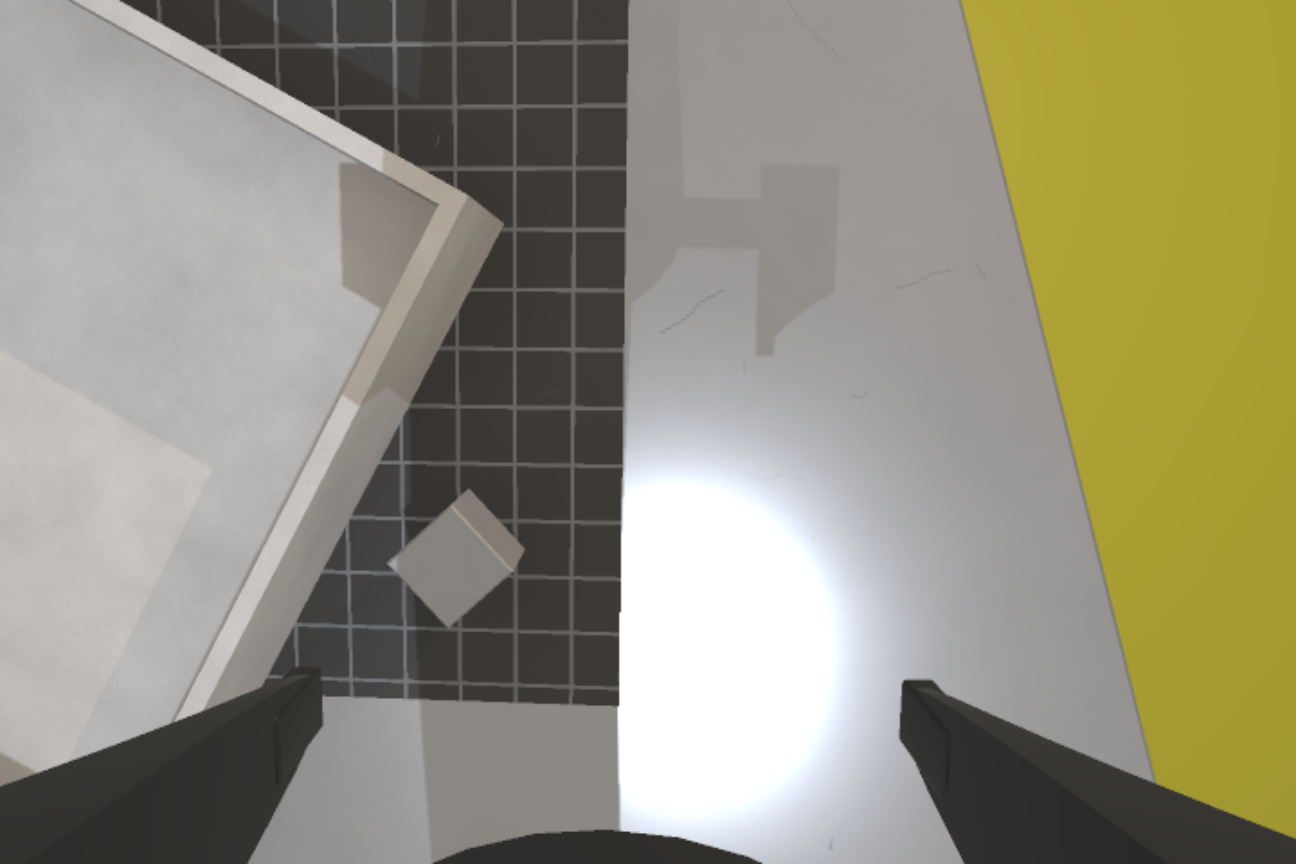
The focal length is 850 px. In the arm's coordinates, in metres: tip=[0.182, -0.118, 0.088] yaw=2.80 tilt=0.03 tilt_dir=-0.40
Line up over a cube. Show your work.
Cube: pixel (458, 558)
Spot straight below the gripper: (623, 517)
Gap right in the picture ≈ -0.056 m
Gap up in the picture ≈ -0.008 m
Picture right, in the arm's axes = (cos(yaw), sin(yaw)) = (cos(2.80), sin(2.80)) = (-0.942, 0.335)
Picture up, in the arm's axes = (-sin(yaw), cos(yaw)) = (-0.335, -0.942)
Move = gap right × picture right + gap up × picture up = -0.056 × (-0.942, 0.335) + (-0.008) × (-0.335, -0.942) = (0.055, -0.011) m
Target = tip + move = (0.182, -0.118) + (0.055, -0.011) = (0.237, -0.129) m
Distance to move = √(0.055² + (-0.011)²) = 0.056 m
Lined up already (within 0.02 m)? 0.056 ≥ 0.02, so no
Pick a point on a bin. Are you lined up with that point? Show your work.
Bin: pixel (89, 380)
Spot straight below the gripper: (623, 517)
Gap right in the picture ≈ -0.203 m
Gap up in the picture ≈ 0.049 m
Picture right, in the arm's axes = (cos(yaw), sin(yaw)) = (cos(2.80), sin(2.80)) = (-0.942, 0.335)
Picture up, in the arm's axes = (-sin(yaw), cos(yaw)) = (-0.335, -0.942)
Move = gap right × picture right + gap up × picture up = -0.203 × (-0.942, 0.335) + 0.049 × (-0.335, -0.942) = (0.175, -0.114) m
Target = tip + move = (0.182, -0.118) + (0.175, -0.114) = (0.357, -0.232) m
Distance to move = √(0.175² + (-0.114)²) = 0.209 m
Lined up (within 0.02 m)? 0.209 ≥ 0.02, so no
